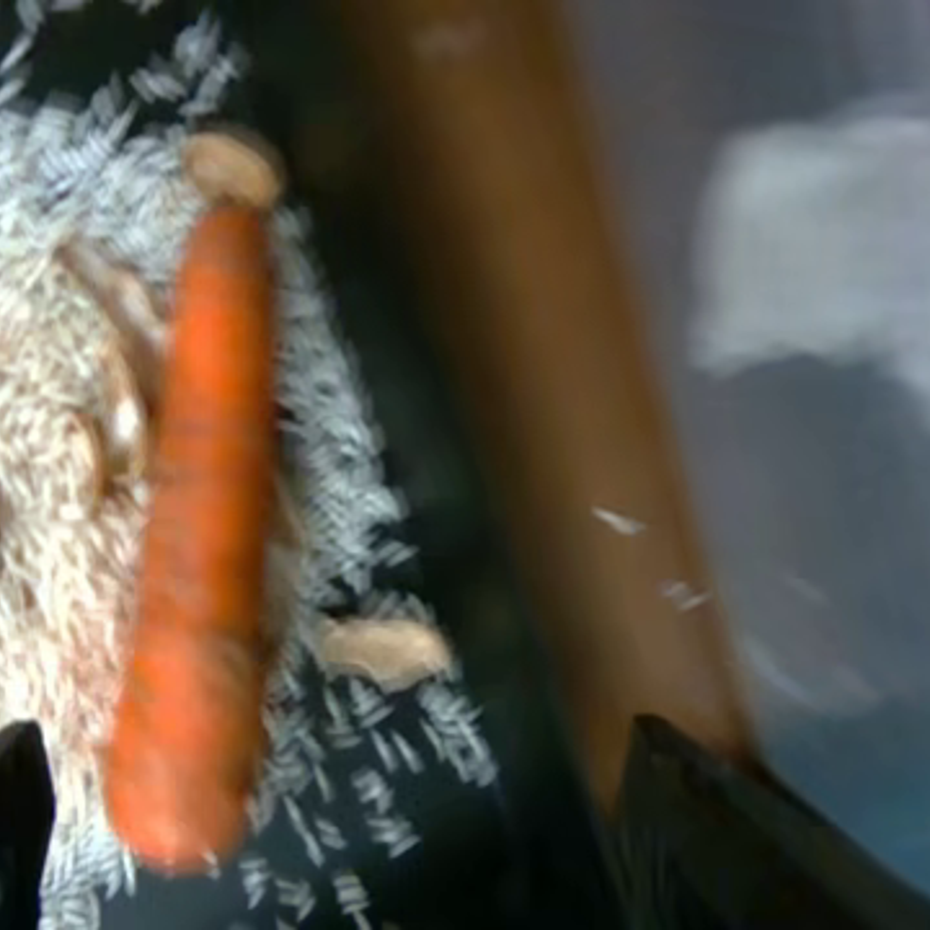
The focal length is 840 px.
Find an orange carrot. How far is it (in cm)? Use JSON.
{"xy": [189, 740], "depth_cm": 15.4}
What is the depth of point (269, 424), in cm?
16.4
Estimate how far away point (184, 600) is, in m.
0.156
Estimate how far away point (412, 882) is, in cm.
20.1
